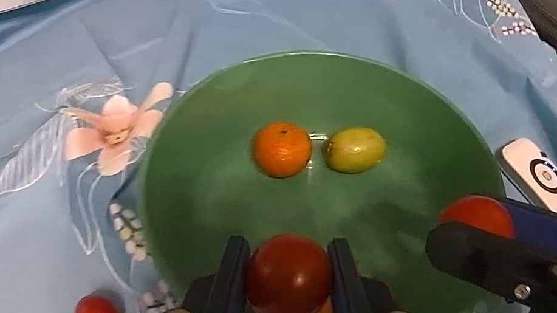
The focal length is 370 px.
Operator: Checking: how far is the glossy red round fruit located at (290, 272) from the green bowl located at (205, 192)? Roughly is fine.
Robot: approx. 6 in
Operator: width of the yellow-green fruit located at (357, 149)? Roughly is fine.
Robot: approx. 2 in
Operator: What is the distance between the camera and the glossy red round fruit located at (290, 272)? Roughly is fine.
Robot: approx. 4 in
